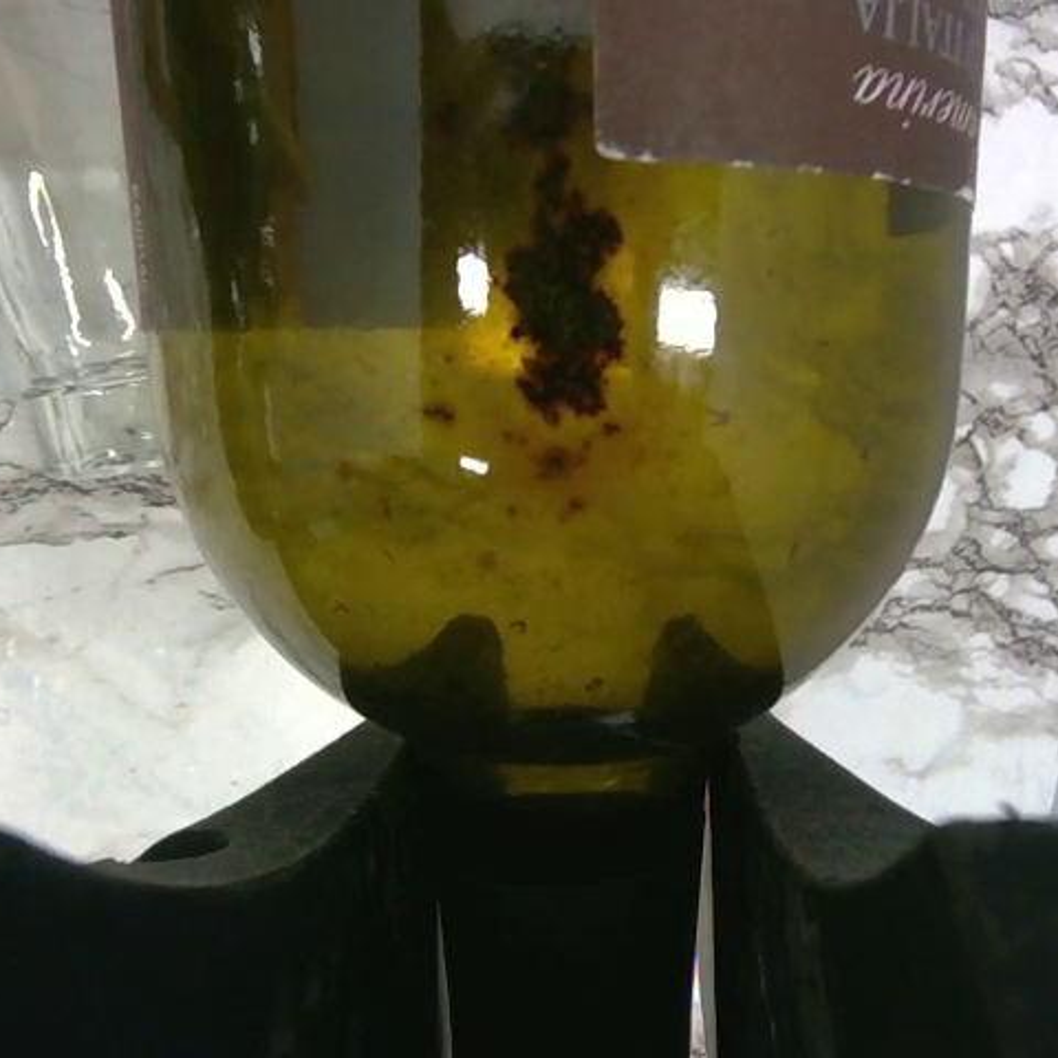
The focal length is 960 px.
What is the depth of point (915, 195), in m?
0.088
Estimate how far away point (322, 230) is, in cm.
7.5
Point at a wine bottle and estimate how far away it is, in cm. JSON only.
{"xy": [556, 232], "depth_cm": 7.4}
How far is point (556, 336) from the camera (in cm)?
7.6
